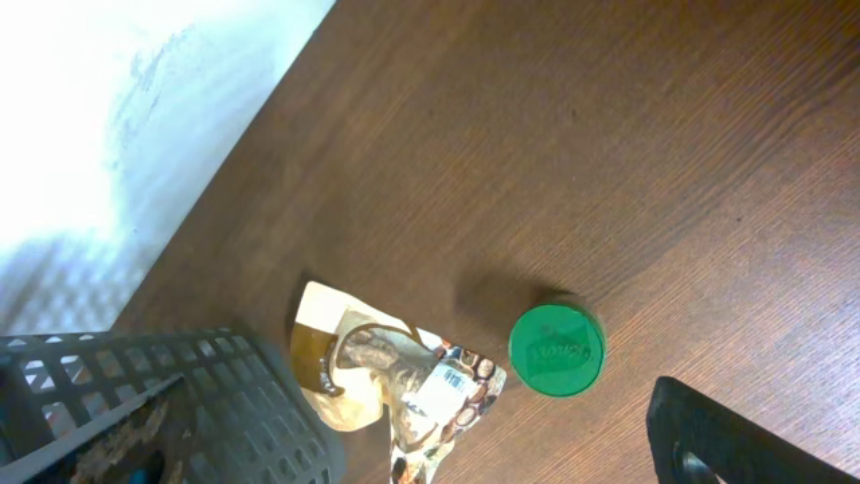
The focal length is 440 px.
### What is the forward (approach-axis) distance from the jaw tips to the green lid seen at (556, 344)?
approximately 17.7 cm

### What about the snack bag seen at (371, 362), within 20 cm of the jaw tips? True or false?
false

### Sideways move to line up with the green lid seen at (556, 344), please.
right: 9.1 cm

